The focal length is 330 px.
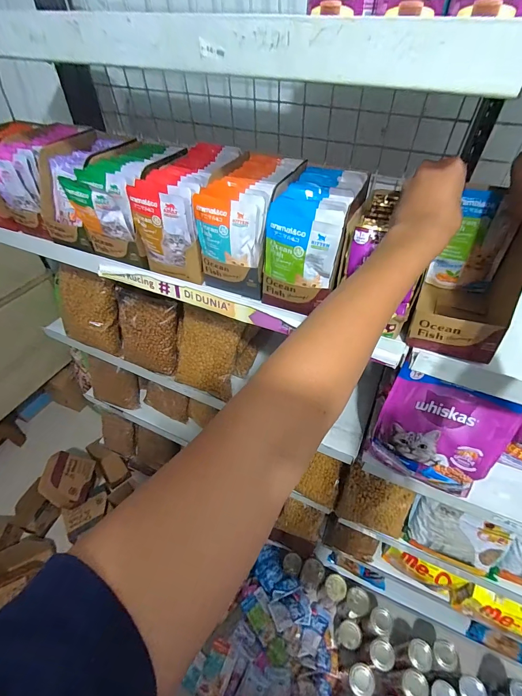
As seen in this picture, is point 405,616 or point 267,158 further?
point 405,616

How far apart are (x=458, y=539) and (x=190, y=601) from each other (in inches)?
31.10

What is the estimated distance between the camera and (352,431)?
0.699 metres

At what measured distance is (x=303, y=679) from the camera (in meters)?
1.071

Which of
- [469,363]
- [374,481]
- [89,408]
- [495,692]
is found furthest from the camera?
[89,408]

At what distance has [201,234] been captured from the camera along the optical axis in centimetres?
48.0

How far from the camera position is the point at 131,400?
110.1cm

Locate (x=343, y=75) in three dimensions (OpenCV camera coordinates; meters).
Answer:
(0.067, -0.223, 0.273)

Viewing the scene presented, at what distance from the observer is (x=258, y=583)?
4.119 ft

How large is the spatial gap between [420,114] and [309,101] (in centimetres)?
20.5

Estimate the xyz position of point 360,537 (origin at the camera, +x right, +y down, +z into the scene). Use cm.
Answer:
(30.4, 57.7, 101.2)

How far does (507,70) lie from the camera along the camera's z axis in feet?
0.757

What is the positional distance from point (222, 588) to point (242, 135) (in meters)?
0.832

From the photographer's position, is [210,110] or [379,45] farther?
[210,110]

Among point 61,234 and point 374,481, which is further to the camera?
point 374,481

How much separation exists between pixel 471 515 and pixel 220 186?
2.663 feet

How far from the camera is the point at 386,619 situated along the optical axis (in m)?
1.037

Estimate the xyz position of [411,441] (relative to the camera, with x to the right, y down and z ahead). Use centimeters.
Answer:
(25.8, 16.1, 57.3)

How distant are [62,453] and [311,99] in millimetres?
1519

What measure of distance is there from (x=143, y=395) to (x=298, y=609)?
94.6cm

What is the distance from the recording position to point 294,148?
71.3 centimetres

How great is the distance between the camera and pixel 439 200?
0.329m

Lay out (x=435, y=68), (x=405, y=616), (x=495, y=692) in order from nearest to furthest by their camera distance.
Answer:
1. (x=435, y=68)
2. (x=495, y=692)
3. (x=405, y=616)
